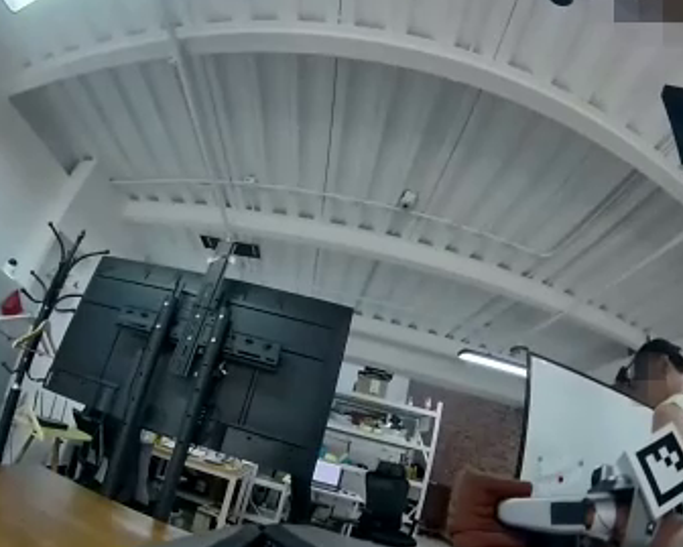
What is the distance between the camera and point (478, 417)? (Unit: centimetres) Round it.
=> 430 centimetres
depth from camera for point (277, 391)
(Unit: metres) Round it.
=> 1.01 metres
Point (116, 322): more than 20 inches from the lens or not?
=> yep
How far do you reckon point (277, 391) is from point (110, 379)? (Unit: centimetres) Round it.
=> 66 centimetres
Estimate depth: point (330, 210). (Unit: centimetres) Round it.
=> 261 centimetres
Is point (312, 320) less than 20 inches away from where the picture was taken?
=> nope
